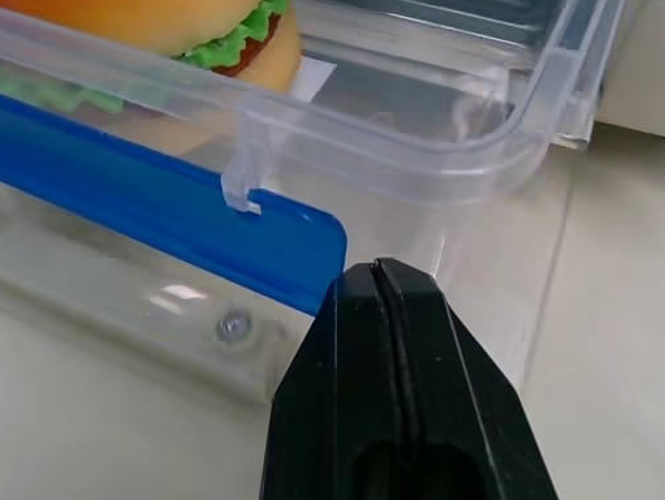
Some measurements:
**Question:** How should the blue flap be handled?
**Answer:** Push its edge gently, without forcing the hinge

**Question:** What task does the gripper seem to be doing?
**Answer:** Moving the container's side latch

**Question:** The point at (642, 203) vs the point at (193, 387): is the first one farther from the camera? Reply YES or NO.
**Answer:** YES.

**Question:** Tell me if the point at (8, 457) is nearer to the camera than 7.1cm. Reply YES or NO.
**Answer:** NO.

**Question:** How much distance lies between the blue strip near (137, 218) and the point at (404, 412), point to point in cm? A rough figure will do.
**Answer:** Roughly 8cm.

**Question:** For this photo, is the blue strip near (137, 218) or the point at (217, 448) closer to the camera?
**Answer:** The blue strip near (137, 218).

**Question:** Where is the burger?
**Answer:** The burger is inside the clear plastic container.

